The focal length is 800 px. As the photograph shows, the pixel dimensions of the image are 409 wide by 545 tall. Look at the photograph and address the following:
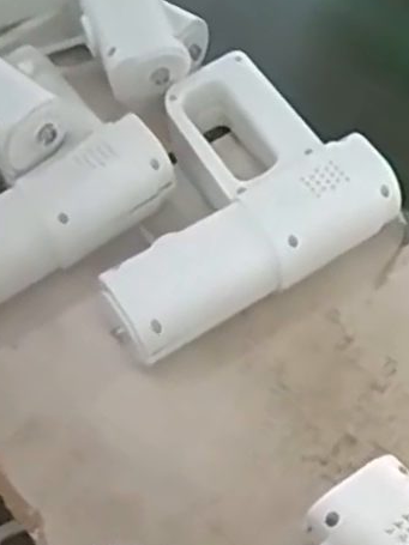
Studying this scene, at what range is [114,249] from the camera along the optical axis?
0.59 m

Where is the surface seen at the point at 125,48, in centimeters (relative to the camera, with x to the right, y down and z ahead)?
(-5.8, -16.4, 58.5)

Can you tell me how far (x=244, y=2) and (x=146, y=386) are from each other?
15.48 inches

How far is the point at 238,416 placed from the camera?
50.9cm

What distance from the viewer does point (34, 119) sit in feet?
1.80

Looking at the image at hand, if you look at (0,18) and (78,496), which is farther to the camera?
(0,18)

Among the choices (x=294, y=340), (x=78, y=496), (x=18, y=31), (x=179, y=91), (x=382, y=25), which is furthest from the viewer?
(x=382, y=25)

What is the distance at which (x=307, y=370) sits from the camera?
1.735 feet

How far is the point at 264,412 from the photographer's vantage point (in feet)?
1.68

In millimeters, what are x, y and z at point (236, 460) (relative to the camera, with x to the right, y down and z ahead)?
(20, 116, 494)

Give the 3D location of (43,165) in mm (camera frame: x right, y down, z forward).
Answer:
(-114, -76, 568)

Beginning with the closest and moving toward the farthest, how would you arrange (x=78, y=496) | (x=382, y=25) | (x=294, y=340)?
(x=78, y=496) < (x=294, y=340) < (x=382, y=25)

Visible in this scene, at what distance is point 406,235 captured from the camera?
58.4 cm

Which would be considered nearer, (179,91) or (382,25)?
(179,91)

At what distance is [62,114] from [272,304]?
8.25 inches

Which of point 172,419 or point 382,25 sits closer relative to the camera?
point 172,419

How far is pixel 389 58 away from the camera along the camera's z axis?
74.4 cm

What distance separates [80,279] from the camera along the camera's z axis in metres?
0.57

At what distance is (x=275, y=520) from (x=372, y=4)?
1.753 ft

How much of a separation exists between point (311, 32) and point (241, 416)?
402 millimetres

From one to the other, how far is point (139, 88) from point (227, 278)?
0.614 feet

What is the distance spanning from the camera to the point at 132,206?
1.888 ft

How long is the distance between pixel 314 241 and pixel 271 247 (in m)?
0.03
